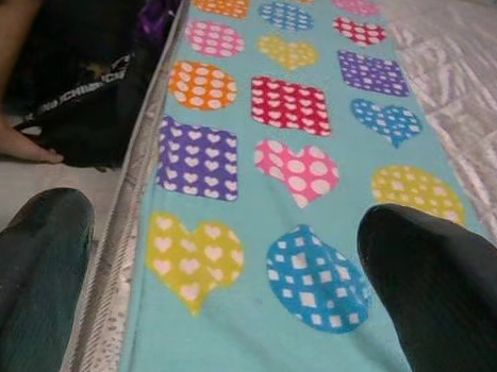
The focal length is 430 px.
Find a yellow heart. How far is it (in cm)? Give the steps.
Pixel: (196, 263)
Edge pixels: (155, 212), (226, 286)
Span in the image = √((226 − 155)² + (286 − 212)²) = 103 px
Actual span ≈ 12.5 cm
Depth = focal length × actual span / span in the image = 430 × 12.5 / 103 = 52.2 cm
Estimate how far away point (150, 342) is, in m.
0.415
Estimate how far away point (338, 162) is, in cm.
66.3
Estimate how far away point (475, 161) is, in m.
0.727
